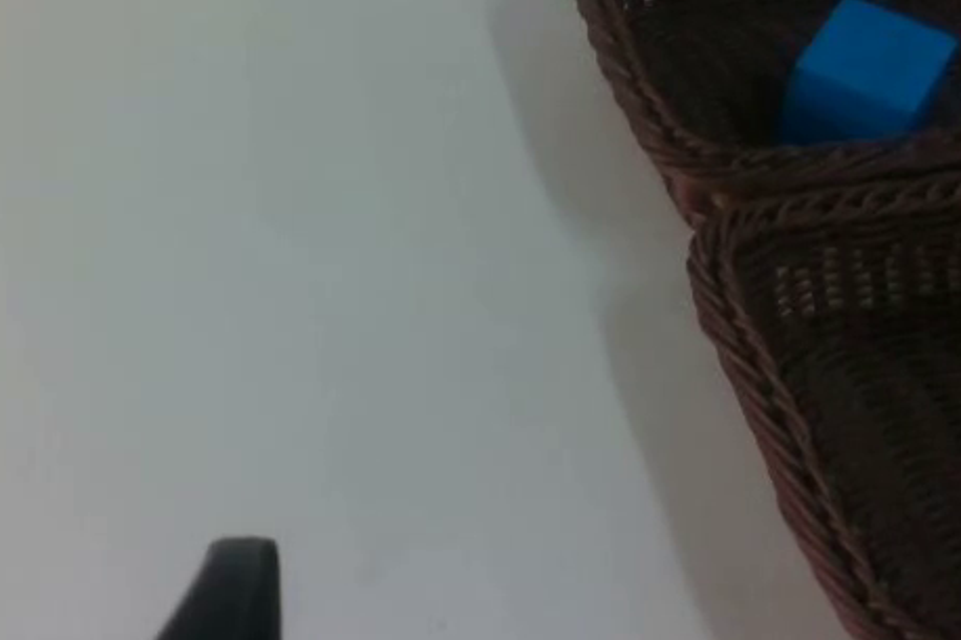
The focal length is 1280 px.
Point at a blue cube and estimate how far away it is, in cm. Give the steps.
Pixel: (869, 68)
Edge pixels: (797, 60), (927, 112)
Span in pixels = √((927 − 797)² + (112 − 60)²) = 140 px
Physical span ≈ 5.3 cm
Depth = focal length × physical span ÷ span in pixels = 1280 × 5.3 ÷ 140 = 48.5 cm
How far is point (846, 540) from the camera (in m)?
0.387
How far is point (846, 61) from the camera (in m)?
0.520
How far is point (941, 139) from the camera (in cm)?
48.9
